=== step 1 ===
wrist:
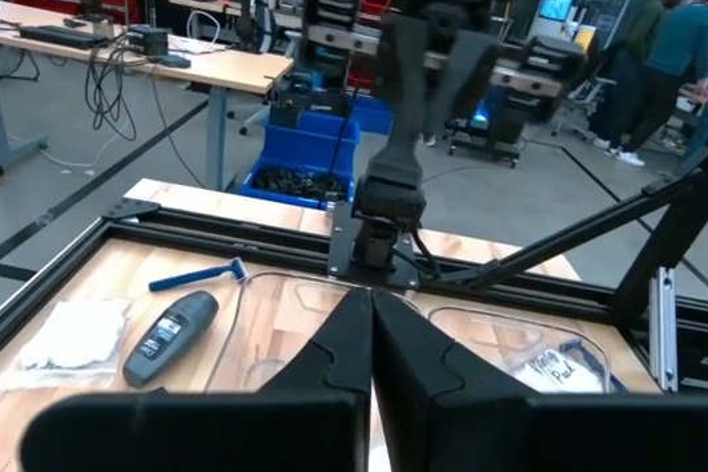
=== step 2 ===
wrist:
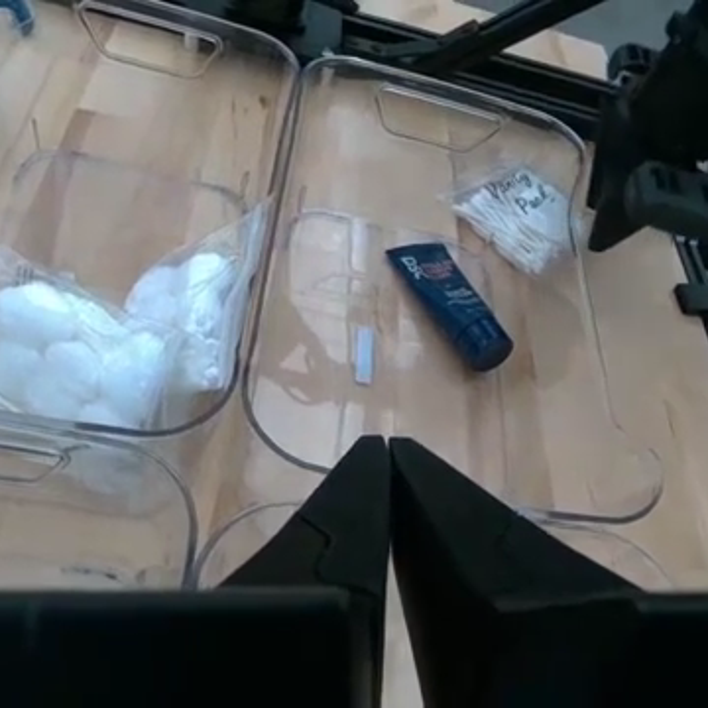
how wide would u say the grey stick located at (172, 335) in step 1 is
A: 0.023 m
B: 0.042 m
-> B
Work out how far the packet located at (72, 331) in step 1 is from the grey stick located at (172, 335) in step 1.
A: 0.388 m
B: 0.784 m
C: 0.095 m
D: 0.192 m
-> C
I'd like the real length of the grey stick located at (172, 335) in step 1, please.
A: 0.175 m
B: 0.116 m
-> B
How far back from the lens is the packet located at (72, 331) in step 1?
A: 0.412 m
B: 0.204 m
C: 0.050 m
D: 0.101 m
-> A
